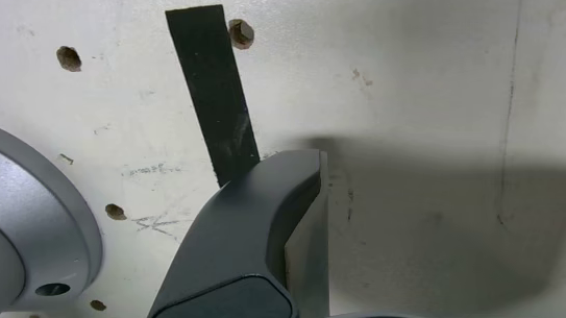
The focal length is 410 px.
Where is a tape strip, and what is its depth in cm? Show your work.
Pixel: (214, 91)
Edges: (191, 99), (242, 86)
Apparent size = √((242 − 191)² + (99 − 86)²) = 53 px
Actual size ≈ 2.0 cm
Distance = focal length × actual size / apparent size = 410 × 2.0 / 53 = 15.5 cm
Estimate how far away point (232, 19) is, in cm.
13.0
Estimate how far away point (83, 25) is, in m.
0.136
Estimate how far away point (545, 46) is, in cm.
12.4
